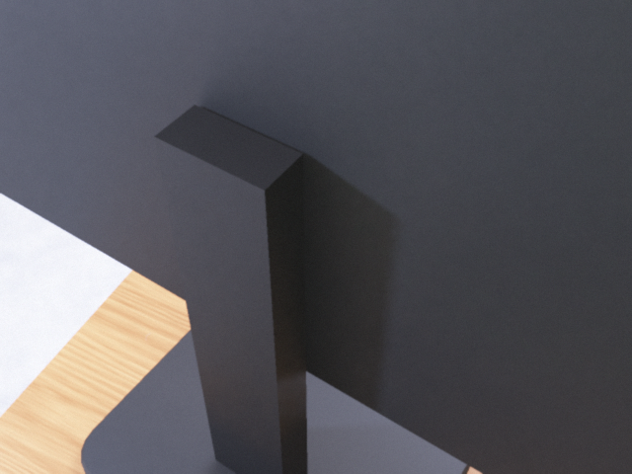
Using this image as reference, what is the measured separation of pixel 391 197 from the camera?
30.0cm

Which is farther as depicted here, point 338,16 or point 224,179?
point 224,179

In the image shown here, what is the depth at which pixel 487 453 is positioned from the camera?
1.222 ft

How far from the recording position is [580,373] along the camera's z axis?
0.984 ft

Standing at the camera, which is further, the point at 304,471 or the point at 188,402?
the point at 188,402

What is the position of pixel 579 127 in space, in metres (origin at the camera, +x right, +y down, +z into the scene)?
(0.077, -0.032, 0.233)

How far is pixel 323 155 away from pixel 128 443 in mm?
301

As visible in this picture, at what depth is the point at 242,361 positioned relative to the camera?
40.1 cm

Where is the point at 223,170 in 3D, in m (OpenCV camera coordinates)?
(-0.035, -0.025, 0.305)

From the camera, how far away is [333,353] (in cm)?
39.7

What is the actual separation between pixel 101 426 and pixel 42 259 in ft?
4.414

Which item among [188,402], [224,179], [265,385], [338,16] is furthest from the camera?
[188,402]

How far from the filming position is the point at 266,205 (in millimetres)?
304

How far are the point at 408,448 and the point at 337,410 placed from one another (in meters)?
0.054

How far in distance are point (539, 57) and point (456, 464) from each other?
350 mm

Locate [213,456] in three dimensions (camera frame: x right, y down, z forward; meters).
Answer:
(-0.066, 0.142, 0.518)

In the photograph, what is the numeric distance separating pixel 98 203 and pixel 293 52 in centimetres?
20.5

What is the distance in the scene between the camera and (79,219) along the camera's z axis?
473 millimetres

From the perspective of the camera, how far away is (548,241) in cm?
26.8

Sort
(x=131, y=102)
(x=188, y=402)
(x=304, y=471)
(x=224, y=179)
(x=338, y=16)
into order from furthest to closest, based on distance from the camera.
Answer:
(x=188, y=402), (x=304, y=471), (x=131, y=102), (x=224, y=179), (x=338, y=16)

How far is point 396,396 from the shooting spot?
1.273 ft

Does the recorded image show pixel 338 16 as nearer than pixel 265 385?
Yes
